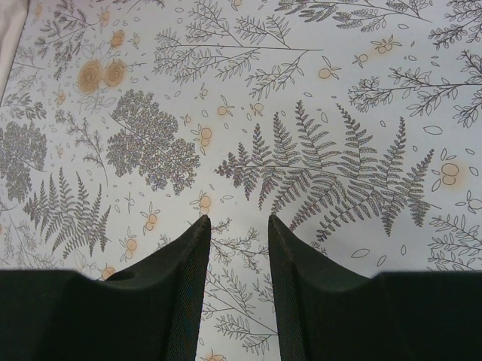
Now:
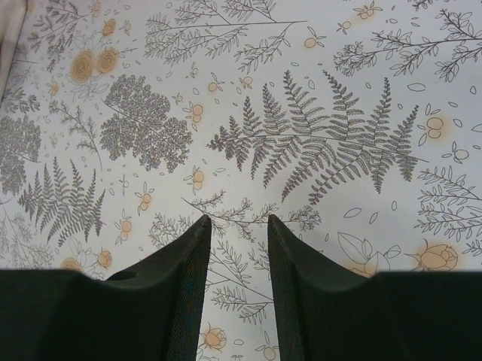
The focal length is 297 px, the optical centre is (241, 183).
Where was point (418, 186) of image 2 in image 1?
[429, 233]
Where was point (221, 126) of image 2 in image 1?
[230, 152]
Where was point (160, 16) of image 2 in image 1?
[170, 32]
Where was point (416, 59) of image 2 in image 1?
[434, 101]
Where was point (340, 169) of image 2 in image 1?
[350, 208]
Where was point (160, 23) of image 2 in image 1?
[169, 39]
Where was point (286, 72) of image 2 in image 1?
[298, 102]
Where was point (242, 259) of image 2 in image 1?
[246, 289]
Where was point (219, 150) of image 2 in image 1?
[227, 176]
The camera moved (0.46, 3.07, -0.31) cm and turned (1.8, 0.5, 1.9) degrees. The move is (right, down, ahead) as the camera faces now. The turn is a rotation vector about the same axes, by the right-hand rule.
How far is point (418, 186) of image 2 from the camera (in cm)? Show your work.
Match in image 1: (429, 233)
Lens distortion: small
With the camera's turn undone = (429, 233) rotated by (-1.8, -0.5, -1.9) degrees = (428, 236)
Disparity in y = 236 - 186 = 50 px
Pixels from centre = 236 - 183 = 53 px
Depth = (focal length * move down - pixels from centre * move ahead) / disparity = (297 * 3.07 - 53 * (-0.31)) / 50 = (911.79 - (-16.43)) / 50 = 928.22 / 50 = 18.6 cm
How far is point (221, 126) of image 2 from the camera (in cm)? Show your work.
Match in image 1: (230, 152)
Lens distortion: small
With the camera's turn undone = (230, 152) rotated by (-1.8, -0.5, -1.9) degrees = (227, 162)
Disparity in y = 162 - 126 = 36 px
Pixels from centre = 162 - 183 = -21 px
Depth = (focal length * move down - pixels from centre * move ahead) / disparity = (297 * 3.07 - (-21) * (-0.31)) / 36 = (911.79 - 6.51) / 36 = 905.28 / 36 = 25.1 cm
